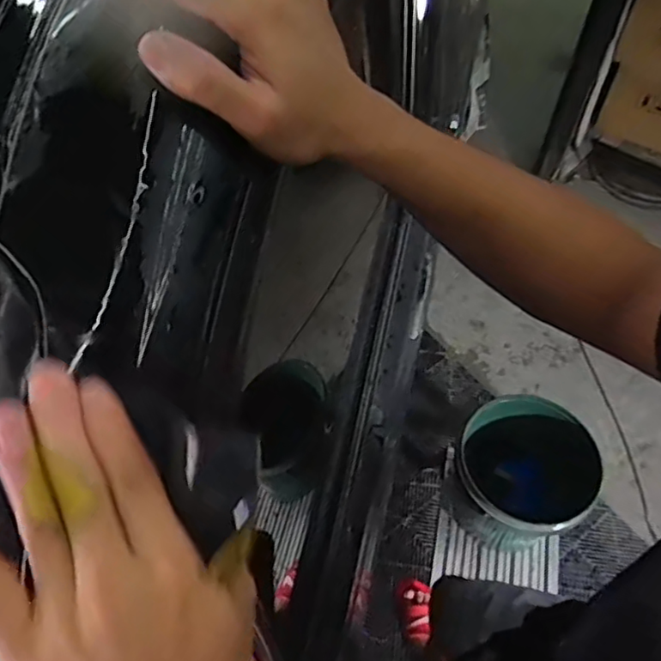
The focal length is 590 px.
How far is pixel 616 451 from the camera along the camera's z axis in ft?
7.044

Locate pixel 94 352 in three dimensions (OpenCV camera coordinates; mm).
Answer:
(-101, 9, 255)

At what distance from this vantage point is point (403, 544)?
6.351ft

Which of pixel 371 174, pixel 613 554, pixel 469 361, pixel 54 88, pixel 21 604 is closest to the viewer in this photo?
pixel 21 604

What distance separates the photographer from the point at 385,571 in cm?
185.8

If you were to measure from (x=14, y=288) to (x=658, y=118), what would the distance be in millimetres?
2635

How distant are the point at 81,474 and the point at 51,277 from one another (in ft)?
0.281

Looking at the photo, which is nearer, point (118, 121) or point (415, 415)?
point (118, 121)

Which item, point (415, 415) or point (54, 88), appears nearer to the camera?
point (54, 88)

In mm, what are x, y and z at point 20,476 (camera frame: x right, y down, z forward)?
(-124, 58, 237)

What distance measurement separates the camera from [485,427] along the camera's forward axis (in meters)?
1.404

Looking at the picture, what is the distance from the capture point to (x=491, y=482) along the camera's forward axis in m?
1.460

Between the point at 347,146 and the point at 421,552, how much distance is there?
181.7 cm

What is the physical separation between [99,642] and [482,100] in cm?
278.1

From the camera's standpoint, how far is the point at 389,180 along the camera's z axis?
35.9 centimetres

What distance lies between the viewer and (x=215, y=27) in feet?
0.959

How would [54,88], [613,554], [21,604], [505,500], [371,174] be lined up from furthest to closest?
[613,554] → [505,500] → [371,174] → [54,88] → [21,604]

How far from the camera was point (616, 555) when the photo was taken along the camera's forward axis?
1937 mm

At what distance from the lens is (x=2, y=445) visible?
236 millimetres

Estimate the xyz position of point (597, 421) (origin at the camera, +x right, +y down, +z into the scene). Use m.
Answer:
(1.004, 0.343, 2.226)

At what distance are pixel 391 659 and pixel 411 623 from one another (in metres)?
0.489

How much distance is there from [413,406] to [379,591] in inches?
25.64

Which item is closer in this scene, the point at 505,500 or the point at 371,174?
the point at 371,174
